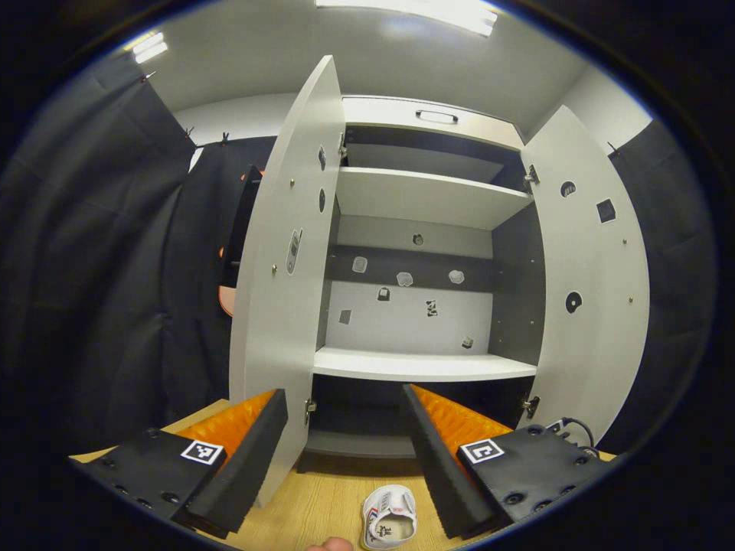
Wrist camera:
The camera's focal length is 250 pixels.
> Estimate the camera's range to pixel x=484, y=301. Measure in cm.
The photo places pixel x=484, y=301 at a depth of 72.0 cm.
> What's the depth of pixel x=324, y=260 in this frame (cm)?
Pixel x=324, y=260 has a depth from the camera of 42.1 cm.
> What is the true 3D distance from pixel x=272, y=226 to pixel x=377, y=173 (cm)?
The segment joining pixel x=272, y=226 and pixel x=377, y=173 has a length of 40.8 cm.
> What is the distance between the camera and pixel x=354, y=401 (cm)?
Relative to the camera, pixel x=354, y=401 sits at a depth of 64.8 cm.
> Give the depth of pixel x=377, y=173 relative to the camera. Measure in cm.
The camera is separated from pixel x=377, y=173 by 51.4 cm.
